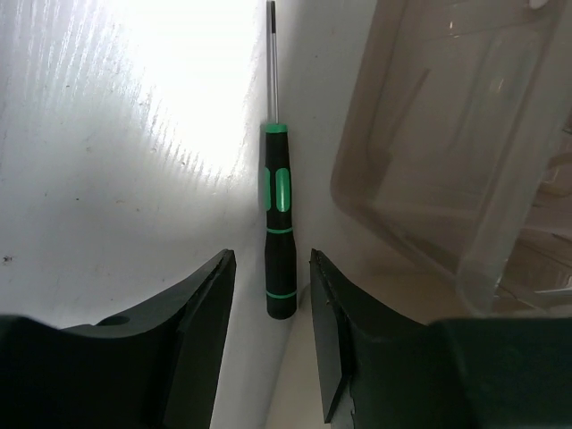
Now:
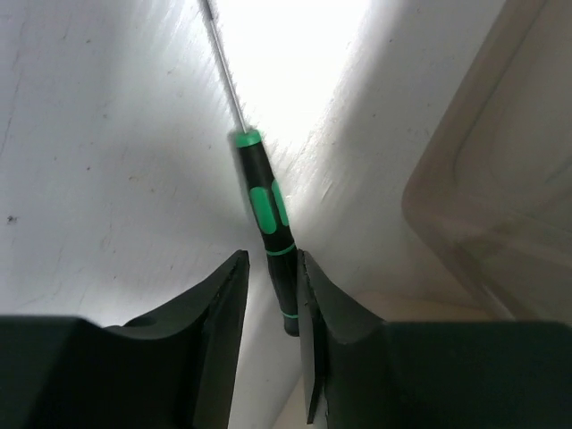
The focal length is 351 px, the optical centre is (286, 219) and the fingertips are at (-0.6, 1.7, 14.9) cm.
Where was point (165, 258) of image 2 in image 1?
[156, 272]
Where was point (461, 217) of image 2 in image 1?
[384, 196]
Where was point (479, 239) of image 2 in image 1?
[406, 213]
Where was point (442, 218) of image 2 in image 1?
[369, 200]
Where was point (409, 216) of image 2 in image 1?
[340, 202]
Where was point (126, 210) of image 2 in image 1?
[116, 232]
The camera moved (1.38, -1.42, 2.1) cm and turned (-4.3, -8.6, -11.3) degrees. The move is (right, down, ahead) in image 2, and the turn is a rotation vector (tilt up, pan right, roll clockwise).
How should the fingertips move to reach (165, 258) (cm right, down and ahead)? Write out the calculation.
Match in image 1: (156, 272)
Lens distortion: small
Without the rotation = (156, 272) rotated by (4.3, 8.6, 11.3) degrees = (209, 224)
Shift in x = 209 - 165 = 44 px
Pixels from centre = 209 - 286 = -77 px
Depth = (focal length * move right - pixels from centre * move ahead) / shift = (351 * 1.38 - (-77) * 2.1) / 44 = (484.38 - (-161.7)) / 44 = 646.08 / 44 = 14.7 cm
Right of the camera = (x - centre x) * depth / focal length = (165 - 286) * 14.7 / 351 = -5.1 cm
Down from the camera = (y - centre y) * depth / focal length = (258 - 219) * 14.7 / 351 = 1.6 cm
Offset = (right, down, depth) - fingertips = (-5.1, 1.6, 14.7) - (-0.6, 1.7, 14.9) = (-4.5, -0.1, -0.2) cm
Is that point where the fingertips would close? maybe
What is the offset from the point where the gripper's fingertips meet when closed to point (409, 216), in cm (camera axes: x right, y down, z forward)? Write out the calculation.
Match in image 1: (340, 202)
Lens distortion: small
Without the rotation = (340, 202) rotated by (4.3, 8.6, 11.3) degrees = (401, 191)
Shift in y = 191 - 216 = -25 px
Pixels from centre = 191 - 219 = -28 px
Depth = (focal length * move down - pixels from centre * move ahead) / shift = (351 * (-1.42) - (-28) * 2.1) / (-25) = (-498.42 - (-58.8)) / (-25) = -439.62 / (-25) = 17.6 cm
Right of the camera = (x - centre x) * depth / focal length = (409 - 286) * 17.6 / 351 = 6.2 cm
Down from the camera = (y - centre y) * depth / focal length = (216 - 219) * 17.6 / 351 = -0.2 cm
Offset = (right, down, depth) - fingertips = (6.2, -0.2, 17.6) - (-0.6, 1.7, 14.9) = (6.8, -1.9, 2.7) cm
Is that point where the fingertips would close? no
